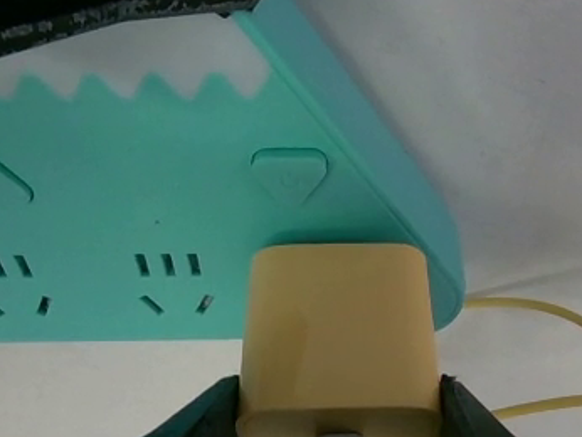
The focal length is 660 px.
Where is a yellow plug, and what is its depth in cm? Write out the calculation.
Location: (337, 352)
Edge pixels: (243, 352), (436, 352)
Size in the image = 436 - 243 = 193 px
Physical size ~ 4.1 cm
Distance from the camera = focal length * physical size / size in the image = 660 * 4.1 / 193 = 14.0 cm
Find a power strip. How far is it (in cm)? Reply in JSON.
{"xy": [115, 229], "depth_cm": 14.6}
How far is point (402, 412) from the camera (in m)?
0.130
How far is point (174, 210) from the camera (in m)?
0.143
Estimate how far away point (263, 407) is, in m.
0.129
